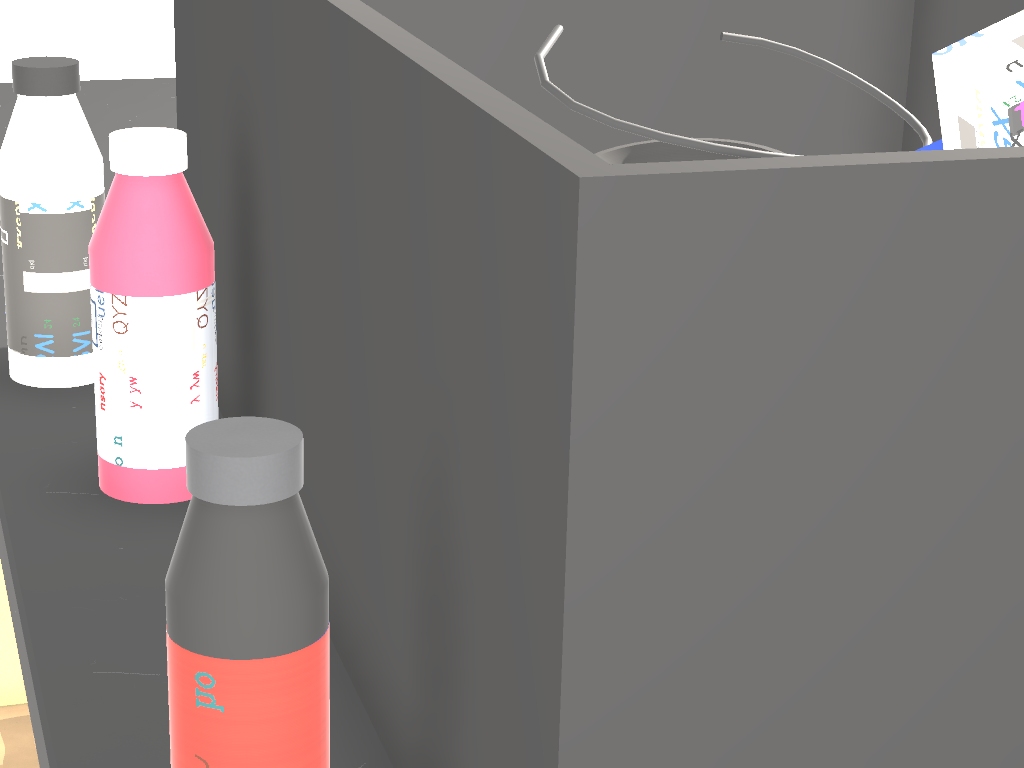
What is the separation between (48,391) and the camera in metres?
0.94

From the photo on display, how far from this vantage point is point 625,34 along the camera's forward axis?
1.03 meters

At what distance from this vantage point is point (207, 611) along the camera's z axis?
51.1 cm

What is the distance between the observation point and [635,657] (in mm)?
449

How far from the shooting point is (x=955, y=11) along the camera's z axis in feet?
3.38

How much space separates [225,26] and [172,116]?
0.73 m

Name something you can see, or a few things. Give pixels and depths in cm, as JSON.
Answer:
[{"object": "bottle", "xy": [247, 606], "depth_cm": 51.0}]

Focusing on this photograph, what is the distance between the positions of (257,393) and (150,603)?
12.0 cm

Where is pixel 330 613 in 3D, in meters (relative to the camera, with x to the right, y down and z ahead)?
(-0.063, 0.079, 0.698)

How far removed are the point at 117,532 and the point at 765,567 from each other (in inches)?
15.47

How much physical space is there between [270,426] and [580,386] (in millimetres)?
127

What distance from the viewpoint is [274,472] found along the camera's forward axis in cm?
50.7

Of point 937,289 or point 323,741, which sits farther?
point 323,741

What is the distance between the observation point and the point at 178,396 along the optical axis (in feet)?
2.62

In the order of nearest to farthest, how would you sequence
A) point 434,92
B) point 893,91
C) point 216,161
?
1. point 434,92
2. point 216,161
3. point 893,91

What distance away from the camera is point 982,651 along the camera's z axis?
18.79 inches

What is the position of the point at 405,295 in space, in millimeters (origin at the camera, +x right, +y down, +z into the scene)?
(-30, -25, 559)

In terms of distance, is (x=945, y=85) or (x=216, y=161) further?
(x=216, y=161)
